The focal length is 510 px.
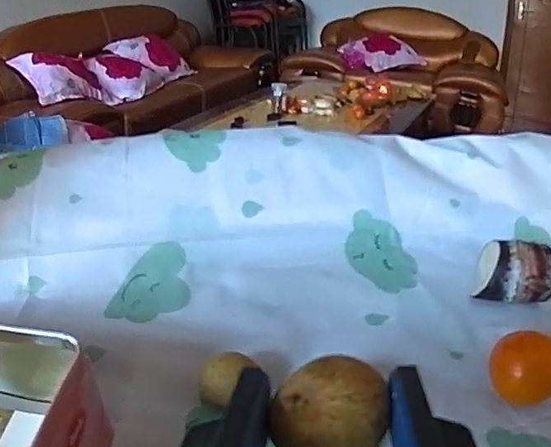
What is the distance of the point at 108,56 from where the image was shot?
101.80 inches

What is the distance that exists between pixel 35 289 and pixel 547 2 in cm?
430.9

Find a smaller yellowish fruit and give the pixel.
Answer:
(224, 377)

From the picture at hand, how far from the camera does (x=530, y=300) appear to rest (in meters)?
0.27

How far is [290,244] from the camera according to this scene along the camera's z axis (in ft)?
1.06

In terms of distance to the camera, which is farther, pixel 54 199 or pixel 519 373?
pixel 54 199

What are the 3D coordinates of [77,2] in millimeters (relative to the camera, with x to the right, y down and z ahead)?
(-1296, -1425, 2863)

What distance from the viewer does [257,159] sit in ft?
1.12

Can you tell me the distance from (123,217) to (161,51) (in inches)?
113.86

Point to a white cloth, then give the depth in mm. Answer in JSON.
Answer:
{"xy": [261, 219], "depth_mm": 330}

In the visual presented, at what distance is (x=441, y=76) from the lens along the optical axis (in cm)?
310.7

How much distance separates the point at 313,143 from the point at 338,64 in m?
3.13

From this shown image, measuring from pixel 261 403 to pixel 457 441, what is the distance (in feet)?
0.14

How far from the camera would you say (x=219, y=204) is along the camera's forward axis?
33.0cm

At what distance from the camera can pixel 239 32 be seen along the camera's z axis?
384.4 cm

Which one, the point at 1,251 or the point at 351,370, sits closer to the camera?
the point at 351,370

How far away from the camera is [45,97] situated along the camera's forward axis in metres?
2.05

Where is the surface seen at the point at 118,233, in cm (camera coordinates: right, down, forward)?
(-10.1, 0.5, 31.3)

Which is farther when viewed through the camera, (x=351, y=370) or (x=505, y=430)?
(x=505, y=430)
